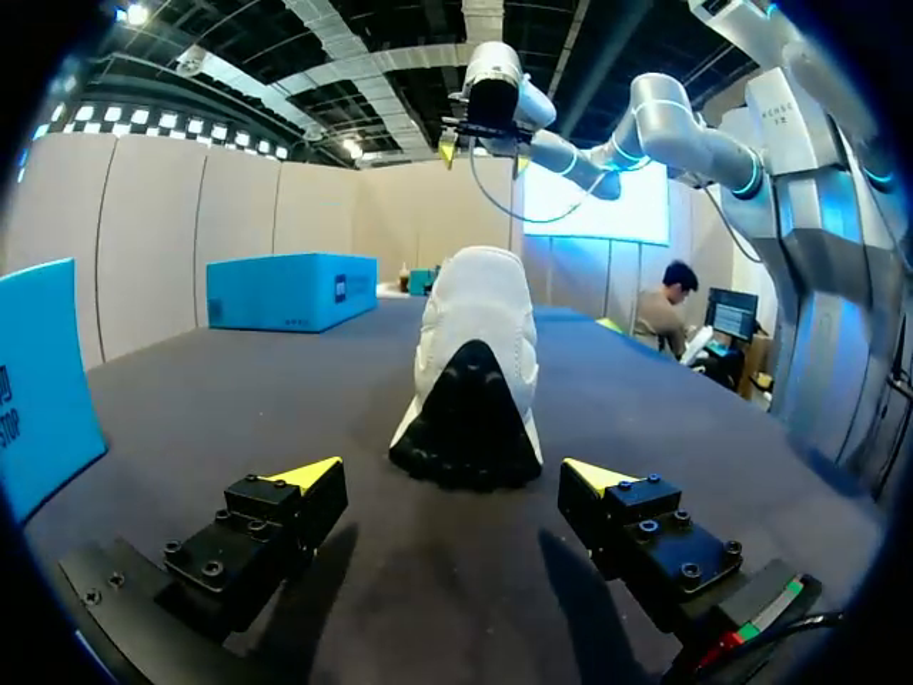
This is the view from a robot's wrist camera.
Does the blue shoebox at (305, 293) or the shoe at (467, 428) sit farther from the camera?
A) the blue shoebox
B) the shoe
A) the blue shoebox
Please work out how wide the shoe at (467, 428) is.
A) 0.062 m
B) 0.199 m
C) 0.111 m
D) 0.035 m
A) 0.062 m
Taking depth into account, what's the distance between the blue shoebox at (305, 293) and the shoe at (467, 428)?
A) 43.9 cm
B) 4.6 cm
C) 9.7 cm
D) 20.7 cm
A) 43.9 cm
